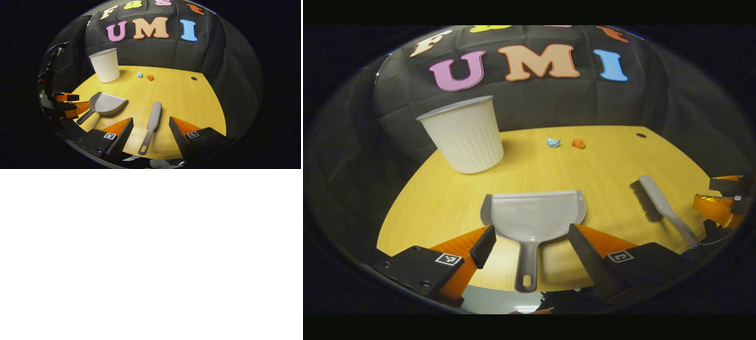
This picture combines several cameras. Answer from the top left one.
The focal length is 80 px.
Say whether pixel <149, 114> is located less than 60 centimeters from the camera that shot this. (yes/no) yes
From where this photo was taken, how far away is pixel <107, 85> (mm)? 537
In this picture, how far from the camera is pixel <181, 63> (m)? 0.732
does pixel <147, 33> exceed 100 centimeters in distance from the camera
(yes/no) no
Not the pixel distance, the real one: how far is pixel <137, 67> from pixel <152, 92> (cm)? 48.5
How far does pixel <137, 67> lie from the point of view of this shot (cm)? 82.3
